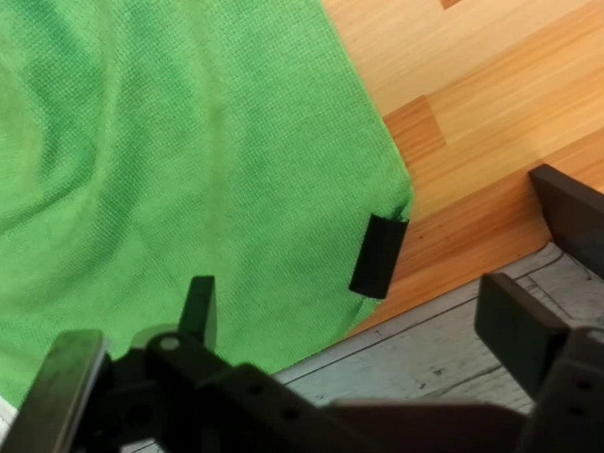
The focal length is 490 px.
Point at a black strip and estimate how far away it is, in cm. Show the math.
Location: (378, 257)
Opposite edges: (360, 251), (396, 262)
Apparent size = √((396 − 360)² + (262 − 251)²) = 38 px
True size ≈ 2.1 cm
Distance = focal length × true size ÷ apparent size = 490 × 2.1 ÷ 38 = 27.1 cm
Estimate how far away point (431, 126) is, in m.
0.252
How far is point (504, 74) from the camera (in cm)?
24.1
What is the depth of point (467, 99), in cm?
24.7
